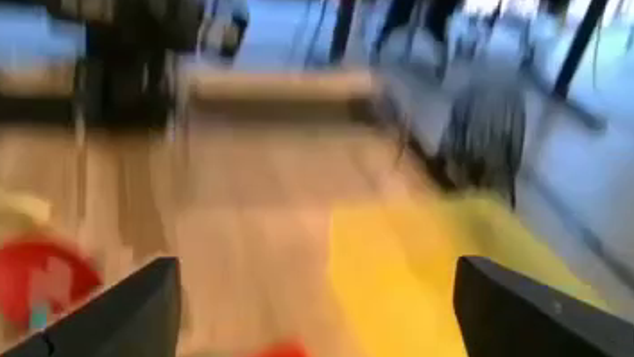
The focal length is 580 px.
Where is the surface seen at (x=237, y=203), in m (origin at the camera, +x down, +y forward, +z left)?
(0.027, 0.624, 0.087)

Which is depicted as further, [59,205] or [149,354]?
[59,205]

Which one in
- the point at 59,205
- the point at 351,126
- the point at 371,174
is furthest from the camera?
the point at 351,126

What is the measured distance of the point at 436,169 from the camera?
74.5 cm

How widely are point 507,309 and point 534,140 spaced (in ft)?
9.514

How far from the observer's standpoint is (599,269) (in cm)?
205.2

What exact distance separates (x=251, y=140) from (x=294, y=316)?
29.4 centimetres

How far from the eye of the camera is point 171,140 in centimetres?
70.4

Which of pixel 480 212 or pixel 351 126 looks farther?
pixel 351 126

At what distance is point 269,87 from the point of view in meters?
0.863

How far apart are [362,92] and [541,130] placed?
7.449 feet

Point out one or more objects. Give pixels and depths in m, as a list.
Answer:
- red ladle (42,282): 0.448 m

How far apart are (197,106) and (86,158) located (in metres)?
0.183

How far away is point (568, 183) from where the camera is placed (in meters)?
2.512

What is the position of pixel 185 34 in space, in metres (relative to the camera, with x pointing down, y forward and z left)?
(-0.125, 0.499, 0.116)

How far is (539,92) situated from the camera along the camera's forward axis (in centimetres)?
331.7

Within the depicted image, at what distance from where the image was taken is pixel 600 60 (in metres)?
3.877

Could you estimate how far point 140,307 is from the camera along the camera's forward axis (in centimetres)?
8.0
